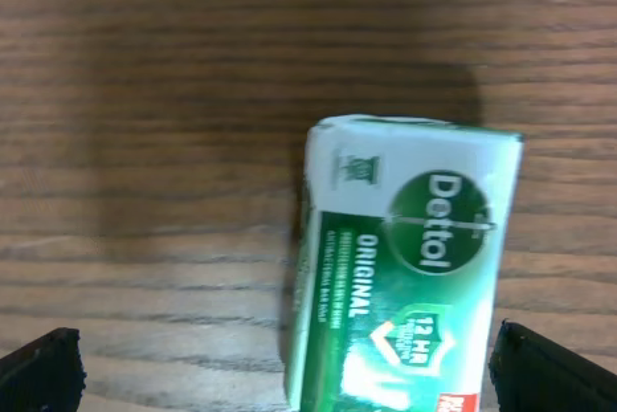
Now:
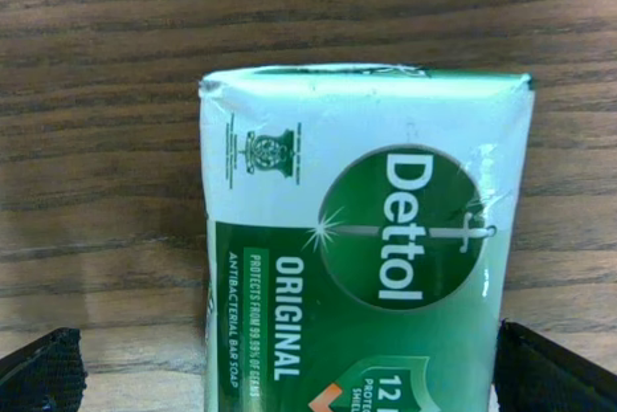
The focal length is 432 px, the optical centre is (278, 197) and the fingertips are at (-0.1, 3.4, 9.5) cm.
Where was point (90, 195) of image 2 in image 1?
[212, 192]
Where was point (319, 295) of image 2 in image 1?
[384, 260]
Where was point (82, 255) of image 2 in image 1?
[202, 235]
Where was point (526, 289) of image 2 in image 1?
[513, 278]
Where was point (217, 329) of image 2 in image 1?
[314, 281]
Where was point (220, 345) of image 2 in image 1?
[314, 292]
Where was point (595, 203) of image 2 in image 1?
[561, 220]
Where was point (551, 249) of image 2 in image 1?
[530, 251]
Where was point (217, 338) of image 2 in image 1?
[313, 288]
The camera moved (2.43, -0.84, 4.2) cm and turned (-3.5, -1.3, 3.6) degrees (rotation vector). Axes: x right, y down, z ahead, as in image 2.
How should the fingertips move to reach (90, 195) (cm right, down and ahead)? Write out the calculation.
Same point in image 1: (212, 192)
Lens distortion: small
Without the rotation = (212, 192) rotated by (3.5, 1.3, -3.6) degrees = (221, 169)
Shift in x = 221 - 90 = 131 px
Pixels from centre = 221 - 278 = -57 px
Depth = (focal length · move right - pixels from centre · move ahead) / shift = (432 · 2.43 - (-57) · 4.2) / 131 = (1049.76 - (-239.4)) / 131 = 1289.16 / 131 = 9.8 cm
Right of the camera = (x - centre x) · depth / focal length = (90 - 278) · 9.8 / 432 = -4.3 cm
Down from the camera = (y - centre y) · depth / focal length = (195 - 197) · 9.8 / 432 = 0.0 cm
From the fingertips = (right, down, depth) - fingertips = (-4.3, 0.0, 9.8) - (-0.1, 3.4, 9.5) = (-4.2, -3.4, 0.3) cm
Between the fingers? no
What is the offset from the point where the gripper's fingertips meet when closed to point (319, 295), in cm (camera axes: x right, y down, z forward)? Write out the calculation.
Same point in image 1: (384, 260)
Lens distortion: small
Without the rotation = (384, 260) rotated by (3.5, 1.3, -3.6) degrees = (397, 227)
Shift in x = 397 - 319 = 78 px
Pixels from centre = 397 - 278 = 119 px
Depth = (focal length · move right - pixels from centre · move ahead) / shift = (432 · 2.43 - 119 · 4.2) / 78 = (1049.76 - 499.8) / 78 = 549.96 / 78 = 7.1 cm
Right of the camera = (x - centre x) · depth / focal length = (319 - 278) · 7.1 / 432 = 0.7 cm
Down from the camera = (y - centre y) · depth / focal length = (295 - 197) · 7.1 / 432 = 1.6 cm
From the fingertips = (right, down, depth) - fingertips = (0.7, 1.6, 7.1) - (-0.1, 3.4, 9.5) = (0.8, -1.8, -2.4) cm
Between the fingers? no
